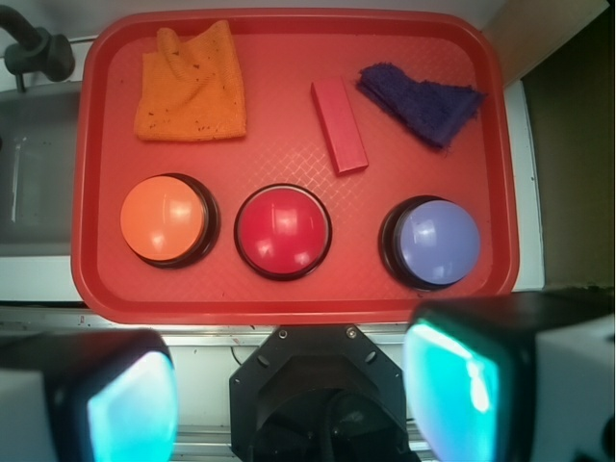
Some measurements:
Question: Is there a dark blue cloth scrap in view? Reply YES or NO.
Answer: YES.

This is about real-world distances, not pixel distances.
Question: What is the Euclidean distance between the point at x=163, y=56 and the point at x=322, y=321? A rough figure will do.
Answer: Around 29 cm.

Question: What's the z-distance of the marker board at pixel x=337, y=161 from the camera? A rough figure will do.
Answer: This photo doesn't show any marker board.

